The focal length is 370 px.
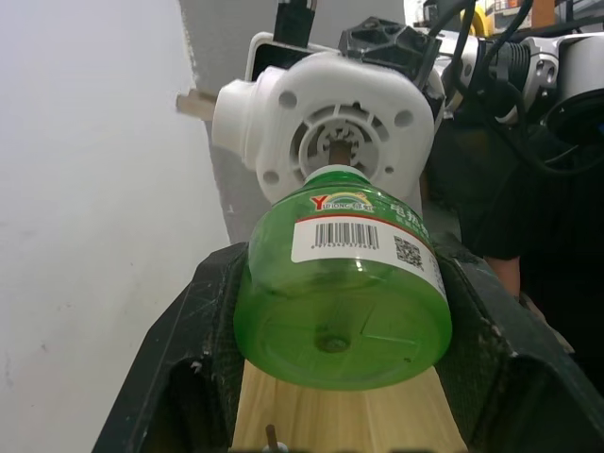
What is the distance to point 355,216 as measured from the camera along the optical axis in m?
0.071

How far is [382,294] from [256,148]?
0.080 metres

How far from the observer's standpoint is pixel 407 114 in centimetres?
12.1

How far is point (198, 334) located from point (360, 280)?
0.029 m

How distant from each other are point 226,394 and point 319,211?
3.8cm

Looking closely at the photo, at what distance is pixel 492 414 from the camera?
63 millimetres

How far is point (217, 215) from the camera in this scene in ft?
2.257

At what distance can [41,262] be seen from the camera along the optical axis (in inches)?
10.52

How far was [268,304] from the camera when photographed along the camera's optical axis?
0.220ft

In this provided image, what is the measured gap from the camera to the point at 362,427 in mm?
360

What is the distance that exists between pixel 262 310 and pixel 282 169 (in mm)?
70

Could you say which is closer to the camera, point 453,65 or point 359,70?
point 359,70

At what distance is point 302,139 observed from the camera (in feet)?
0.414

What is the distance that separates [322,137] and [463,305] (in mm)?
75

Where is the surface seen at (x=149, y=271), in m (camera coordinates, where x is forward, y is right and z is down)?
(0.412, -0.166, 0.051)

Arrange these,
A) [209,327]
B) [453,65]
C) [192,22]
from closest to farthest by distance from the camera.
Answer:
[209,327], [453,65], [192,22]

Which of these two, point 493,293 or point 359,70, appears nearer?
point 493,293

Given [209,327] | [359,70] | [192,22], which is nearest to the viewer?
[209,327]

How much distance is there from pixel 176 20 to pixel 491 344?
30.12 inches

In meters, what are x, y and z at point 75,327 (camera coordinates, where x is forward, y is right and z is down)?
(0.288, -0.174, 0.080)

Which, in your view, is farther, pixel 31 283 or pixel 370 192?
pixel 31 283

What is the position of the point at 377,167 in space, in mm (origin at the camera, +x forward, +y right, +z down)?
(130, 27, -20)

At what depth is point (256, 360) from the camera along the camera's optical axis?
0.078m
